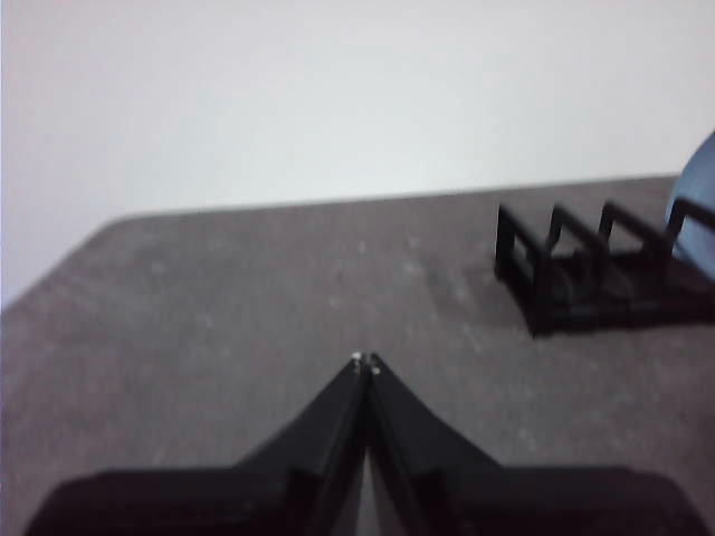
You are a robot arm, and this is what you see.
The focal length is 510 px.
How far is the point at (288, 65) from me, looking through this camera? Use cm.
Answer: 73.1 cm.
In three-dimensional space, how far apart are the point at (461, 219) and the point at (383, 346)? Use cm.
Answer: It comes to 32.4 cm.
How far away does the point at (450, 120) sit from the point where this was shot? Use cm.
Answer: Roughly 78.3 cm.
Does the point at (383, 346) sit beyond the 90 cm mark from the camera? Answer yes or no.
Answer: no
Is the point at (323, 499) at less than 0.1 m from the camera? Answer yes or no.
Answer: yes
